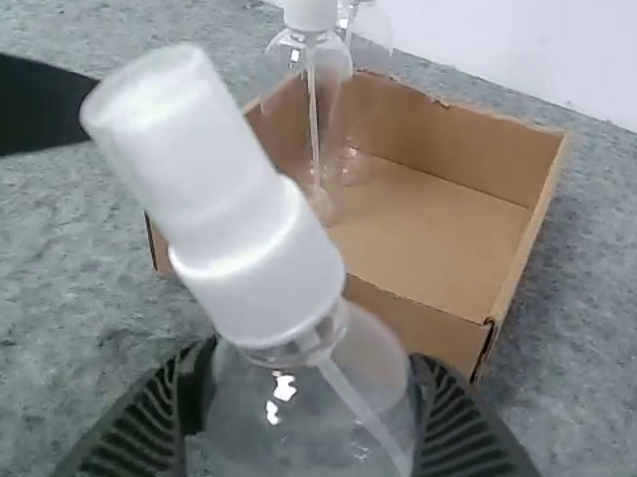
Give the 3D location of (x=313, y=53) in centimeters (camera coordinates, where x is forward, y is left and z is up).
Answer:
(27.8, 0.2, 8.7)

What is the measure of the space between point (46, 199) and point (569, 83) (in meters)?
0.365

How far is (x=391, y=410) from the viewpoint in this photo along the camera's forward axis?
108 mm

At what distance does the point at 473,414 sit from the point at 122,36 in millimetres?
457

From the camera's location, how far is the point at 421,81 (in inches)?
18.30

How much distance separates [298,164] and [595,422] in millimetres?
193

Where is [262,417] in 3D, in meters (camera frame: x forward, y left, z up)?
(0.107, 0.010, -0.032)

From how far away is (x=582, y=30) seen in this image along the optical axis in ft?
1.362

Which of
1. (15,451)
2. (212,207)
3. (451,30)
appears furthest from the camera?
(451,30)

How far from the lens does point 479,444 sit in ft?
0.308

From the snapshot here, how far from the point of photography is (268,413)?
4.19 inches

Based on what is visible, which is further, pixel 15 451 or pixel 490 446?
pixel 15 451

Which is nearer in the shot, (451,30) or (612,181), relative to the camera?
(612,181)

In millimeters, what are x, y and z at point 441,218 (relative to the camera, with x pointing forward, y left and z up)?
(338, -71, 12)

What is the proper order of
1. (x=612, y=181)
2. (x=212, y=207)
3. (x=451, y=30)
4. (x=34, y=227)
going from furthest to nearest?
(x=451, y=30) → (x=612, y=181) → (x=34, y=227) → (x=212, y=207)

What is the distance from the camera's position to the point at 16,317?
0.263m

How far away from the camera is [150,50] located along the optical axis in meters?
0.460

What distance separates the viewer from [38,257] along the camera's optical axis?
11.45 inches

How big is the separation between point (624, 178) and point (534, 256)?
11.2 centimetres

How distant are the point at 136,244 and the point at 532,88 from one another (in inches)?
12.71

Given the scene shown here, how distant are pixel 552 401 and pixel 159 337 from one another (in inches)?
6.83

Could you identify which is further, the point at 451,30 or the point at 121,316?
the point at 451,30

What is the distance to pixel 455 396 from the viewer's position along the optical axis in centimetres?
10.8
